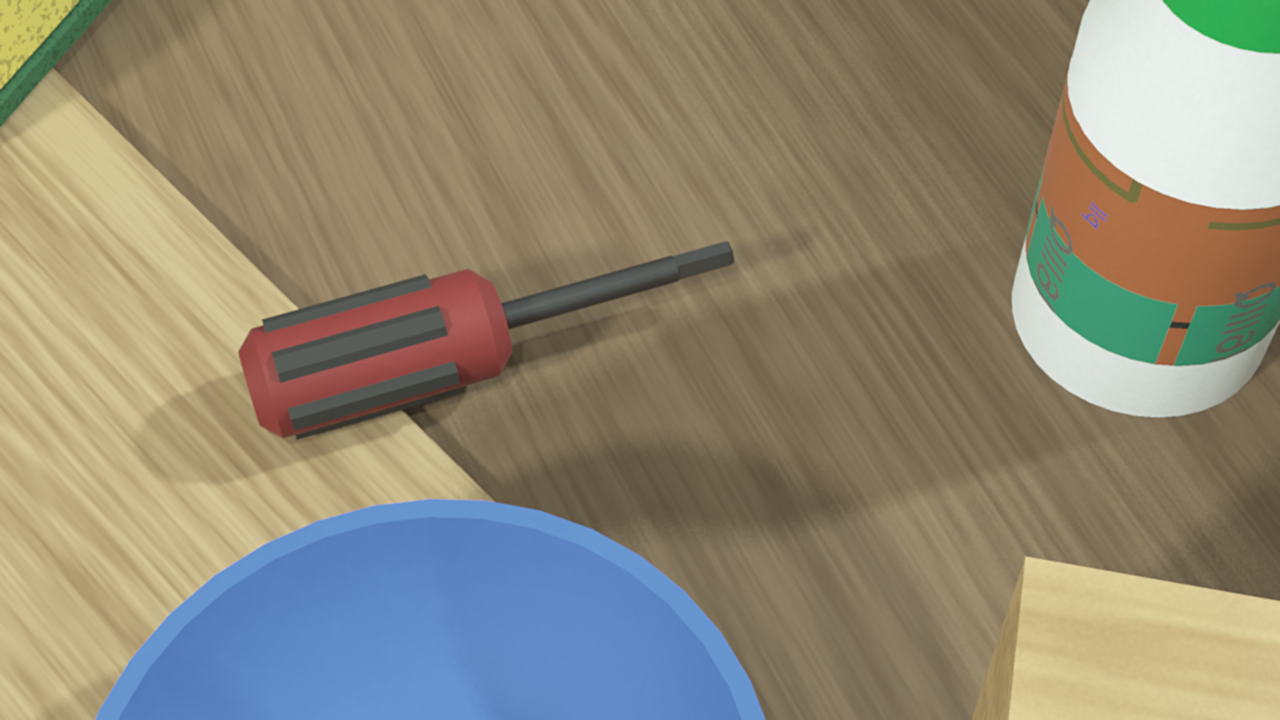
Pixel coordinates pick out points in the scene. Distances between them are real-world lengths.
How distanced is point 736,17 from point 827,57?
0.79 inches

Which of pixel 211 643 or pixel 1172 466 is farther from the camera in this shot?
pixel 1172 466

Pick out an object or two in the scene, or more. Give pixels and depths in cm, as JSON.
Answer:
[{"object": "screwdriver", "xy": [415, 341], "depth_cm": 29.8}]

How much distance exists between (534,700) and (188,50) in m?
0.157

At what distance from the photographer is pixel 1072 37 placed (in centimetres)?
36.3

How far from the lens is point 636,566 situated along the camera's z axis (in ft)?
0.871

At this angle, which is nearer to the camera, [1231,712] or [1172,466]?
[1231,712]

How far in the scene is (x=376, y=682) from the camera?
277mm

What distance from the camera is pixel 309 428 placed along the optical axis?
0.301 metres

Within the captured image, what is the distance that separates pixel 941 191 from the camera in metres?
0.341

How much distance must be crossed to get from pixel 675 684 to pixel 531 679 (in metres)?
0.024

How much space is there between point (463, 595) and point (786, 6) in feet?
0.489

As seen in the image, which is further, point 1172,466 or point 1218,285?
point 1172,466

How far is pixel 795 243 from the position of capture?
0.335 m

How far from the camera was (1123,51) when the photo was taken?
265 millimetres

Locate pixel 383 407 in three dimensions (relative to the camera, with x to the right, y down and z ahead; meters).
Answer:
(-0.041, 0.008, 0.304)

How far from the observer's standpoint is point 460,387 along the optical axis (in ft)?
1.042

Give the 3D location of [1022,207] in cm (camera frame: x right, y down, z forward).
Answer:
(6.9, -2.7, 33.9)
